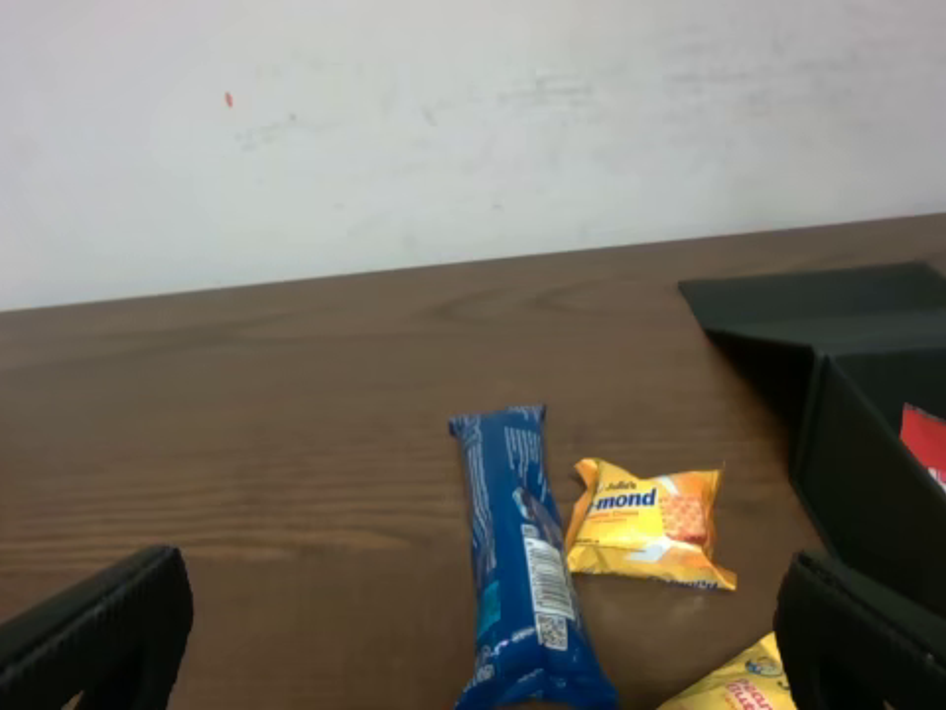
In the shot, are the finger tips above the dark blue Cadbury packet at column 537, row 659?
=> yes
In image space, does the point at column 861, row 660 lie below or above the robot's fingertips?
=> below
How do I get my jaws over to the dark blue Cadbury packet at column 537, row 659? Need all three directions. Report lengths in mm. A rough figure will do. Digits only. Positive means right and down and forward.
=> (21, 121, 83)
